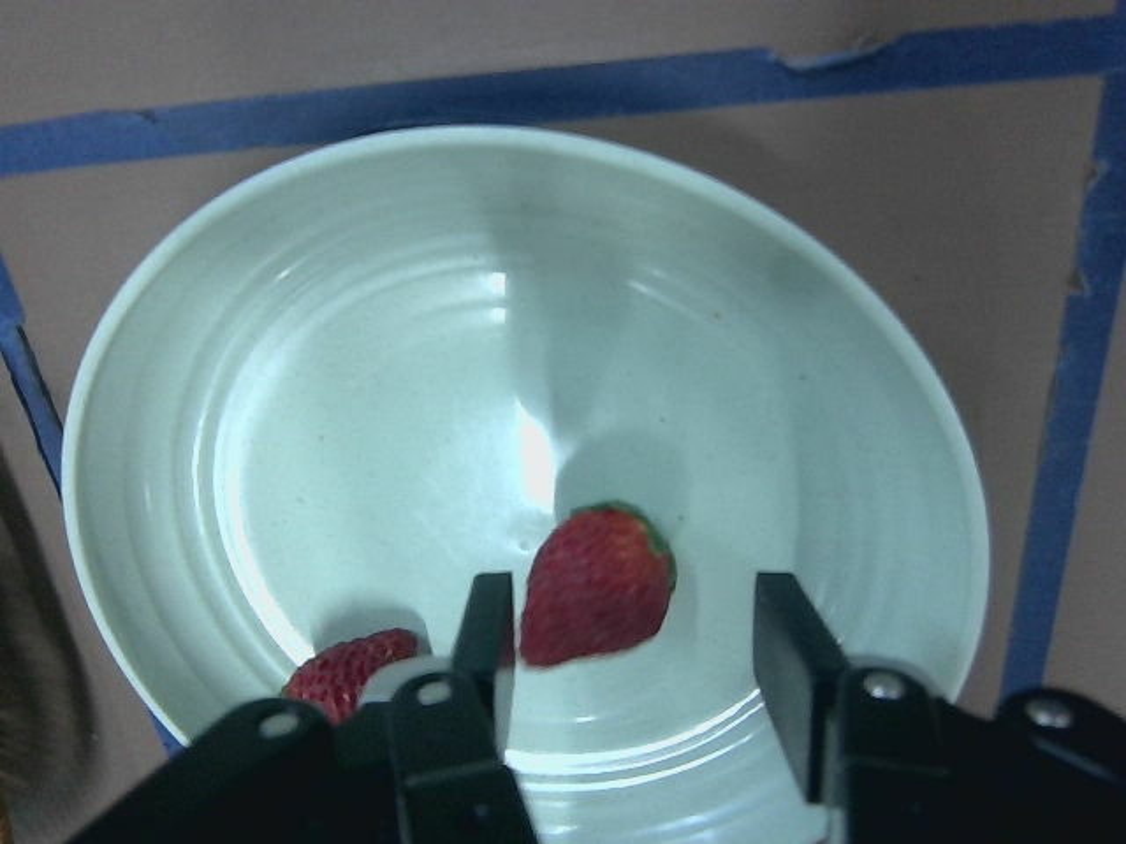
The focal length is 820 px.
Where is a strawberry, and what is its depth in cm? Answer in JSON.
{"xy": [604, 570], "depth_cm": 17.7}
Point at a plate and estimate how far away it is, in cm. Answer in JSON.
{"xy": [424, 341], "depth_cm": 17.9}
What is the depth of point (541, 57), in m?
0.156
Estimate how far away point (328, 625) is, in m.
0.215
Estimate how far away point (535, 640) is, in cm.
18.0
